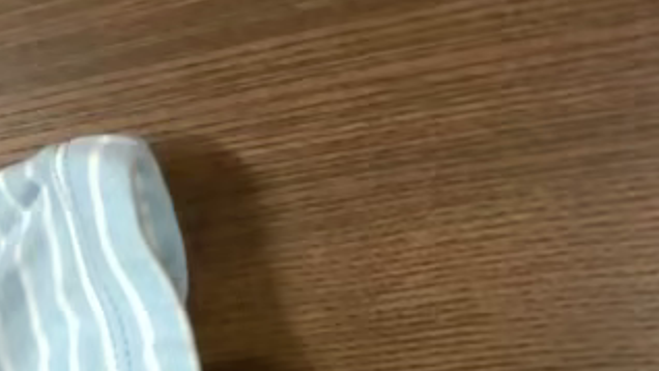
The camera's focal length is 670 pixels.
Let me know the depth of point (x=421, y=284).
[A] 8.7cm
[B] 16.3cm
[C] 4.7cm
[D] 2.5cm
B
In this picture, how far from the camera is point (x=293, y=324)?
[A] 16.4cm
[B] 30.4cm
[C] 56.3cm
A
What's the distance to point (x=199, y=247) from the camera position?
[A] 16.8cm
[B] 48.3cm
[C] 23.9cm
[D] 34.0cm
A
